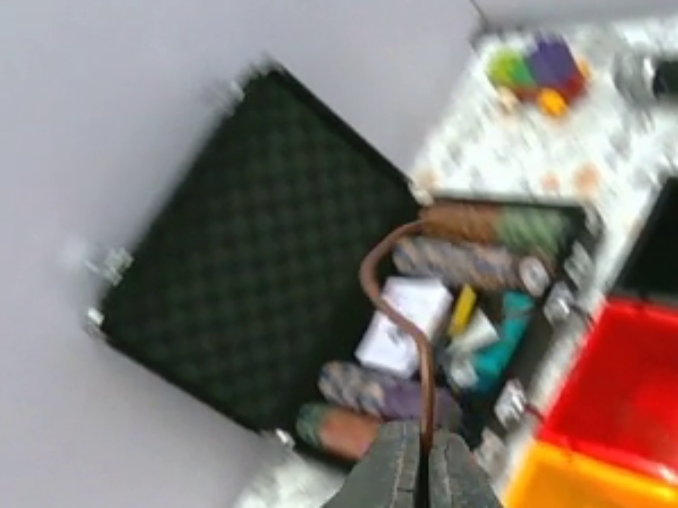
Query: How far does the camera sit from the spot at pixel column 21, row 216? No need to be exact.
Result: Approximately 30 inches.
Query: Would the spot at pixel column 373, row 100 be more than 90 inches from the camera in this shot? Write 1 for yes and 0 for no.
Result: 0
Query: From this vantage point, how far off is the spot at pixel column 191, row 334? No need to be exact.
Result: Approximately 32 inches.
Query: How far back from the lens is the spot at pixel column 212, row 452? No need to be exact.
Result: Approximately 34 inches.
Query: How much is the distance from the spot at pixel column 191, row 334 to the spot at pixel column 450, row 171? No need to be exact.
Result: Approximately 14 inches.
Query: closest to cam between the spot at pixel column 450, row 171 and the spot at pixel column 649, row 105?
Result: The spot at pixel column 649, row 105.
